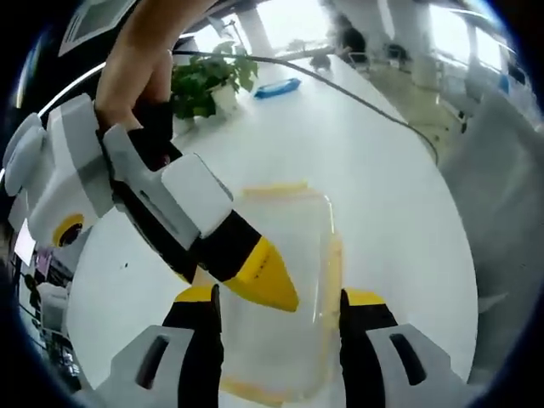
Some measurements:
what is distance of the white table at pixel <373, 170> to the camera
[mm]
243 mm.
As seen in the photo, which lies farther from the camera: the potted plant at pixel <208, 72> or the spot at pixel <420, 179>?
The potted plant at pixel <208, 72>.
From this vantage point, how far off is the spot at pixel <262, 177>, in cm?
30.4 cm.
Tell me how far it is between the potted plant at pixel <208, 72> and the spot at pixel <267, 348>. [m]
0.656 m.
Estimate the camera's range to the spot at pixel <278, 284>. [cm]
8.6 cm.
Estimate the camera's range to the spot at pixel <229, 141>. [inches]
17.0 in.
